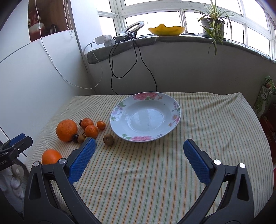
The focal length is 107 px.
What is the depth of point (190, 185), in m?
0.131
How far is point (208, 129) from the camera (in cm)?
21.4
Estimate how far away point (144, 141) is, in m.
0.197
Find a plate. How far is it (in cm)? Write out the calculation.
Pixel: (145, 117)
Opposite edges: (110, 125), (180, 108)
Span in the image = √((180 - 110)² + (125 - 108)²) = 72 px
Actual span ≈ 17.6 cm
Distance from the camera = focal length × actual span / span in the image = 107 × 17.6 / 72 = 26.2 cm
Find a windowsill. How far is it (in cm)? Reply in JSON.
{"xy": [172, 39], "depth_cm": 39.0}
